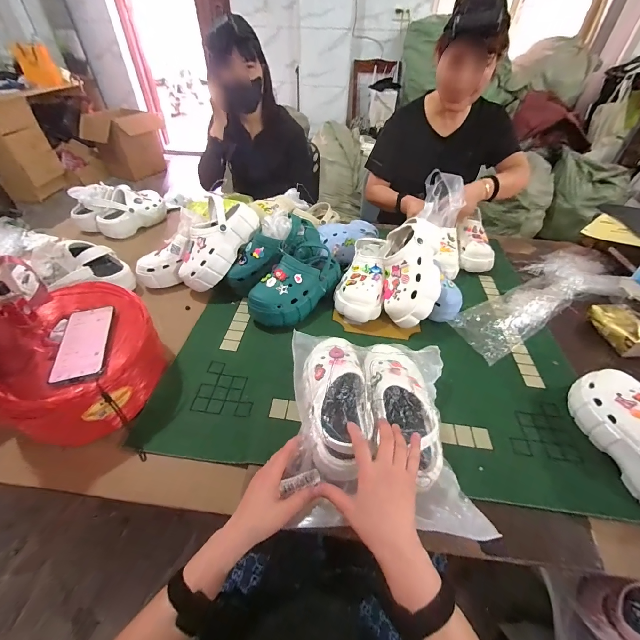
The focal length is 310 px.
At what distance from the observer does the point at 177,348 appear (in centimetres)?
70.8

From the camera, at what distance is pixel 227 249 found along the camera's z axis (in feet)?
2.530

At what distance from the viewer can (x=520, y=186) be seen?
3.618ft

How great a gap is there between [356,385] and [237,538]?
258 millimetres

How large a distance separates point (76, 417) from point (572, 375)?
0.955 metres

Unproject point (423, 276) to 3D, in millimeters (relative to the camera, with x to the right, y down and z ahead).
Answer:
(238, -101, 708)

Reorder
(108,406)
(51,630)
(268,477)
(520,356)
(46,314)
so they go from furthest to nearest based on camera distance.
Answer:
(51,630), (520,356), (46,314), (108,406), (268,477)

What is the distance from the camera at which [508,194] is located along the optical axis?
3.690 feet

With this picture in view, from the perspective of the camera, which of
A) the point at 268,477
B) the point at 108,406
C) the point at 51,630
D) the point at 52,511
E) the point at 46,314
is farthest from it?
the point at 52,511

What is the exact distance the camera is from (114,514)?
101.7 cm

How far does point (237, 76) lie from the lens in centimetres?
103.2

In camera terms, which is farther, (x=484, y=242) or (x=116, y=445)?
(x=484, y=242)

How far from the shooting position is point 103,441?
1.721 ft

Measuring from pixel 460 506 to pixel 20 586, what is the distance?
1.312m

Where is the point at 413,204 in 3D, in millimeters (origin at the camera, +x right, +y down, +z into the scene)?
(321, -393, 1053)

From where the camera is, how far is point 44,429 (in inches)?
19.38

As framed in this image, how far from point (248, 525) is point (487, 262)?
2.955 ft

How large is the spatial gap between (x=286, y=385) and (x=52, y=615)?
1.043 metres

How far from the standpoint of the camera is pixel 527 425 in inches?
23.23

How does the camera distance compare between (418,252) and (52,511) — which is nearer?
(418,252)

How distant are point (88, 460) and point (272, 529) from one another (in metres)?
0.337

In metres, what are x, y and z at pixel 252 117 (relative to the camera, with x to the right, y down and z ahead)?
(-0.253, -0.753, 1.149)
